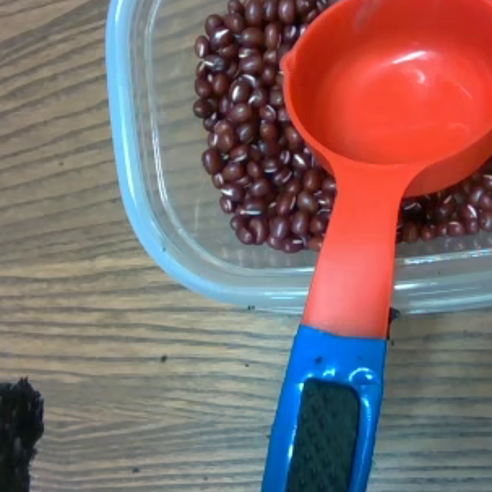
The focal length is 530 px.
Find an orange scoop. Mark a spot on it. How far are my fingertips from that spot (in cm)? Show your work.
Where the fingertips would meet: at (298, 413), depth ≈ 9.5 cm
Orange scoop: at (406, 67), depth ≈ 16.9 cm
Forward = object depth - fingertip depth = 16.9 - 9.5 = 7.4 cm
Right of the fingertips ≈ 3.5 cm
Down from the fingertips ≈ -8.4 cm
Distance = √(forward² + right² + down²) = √(7.4² + 3.5² + (-8.4)²) = 11.7 cm
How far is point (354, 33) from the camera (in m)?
0.164
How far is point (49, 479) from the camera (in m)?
0.241
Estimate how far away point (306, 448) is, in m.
0.113
